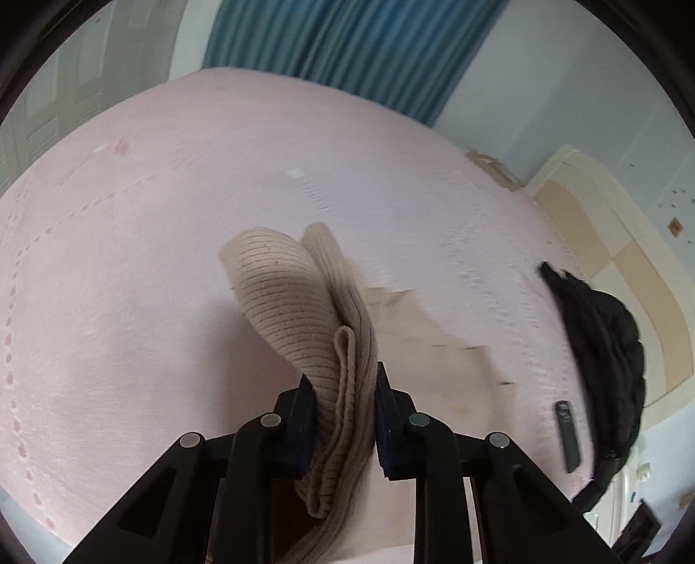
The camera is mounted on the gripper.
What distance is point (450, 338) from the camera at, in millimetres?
Approximately 335 millimetres.
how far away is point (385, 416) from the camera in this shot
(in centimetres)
About 7.9 centimetres from the camera.
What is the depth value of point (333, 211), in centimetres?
40.5 centimetres.
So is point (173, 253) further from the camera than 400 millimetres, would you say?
No.
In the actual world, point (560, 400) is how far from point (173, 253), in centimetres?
Straight line: 68.0 centimetres.
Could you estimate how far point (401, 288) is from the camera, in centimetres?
Close to 35.7 centimetres.
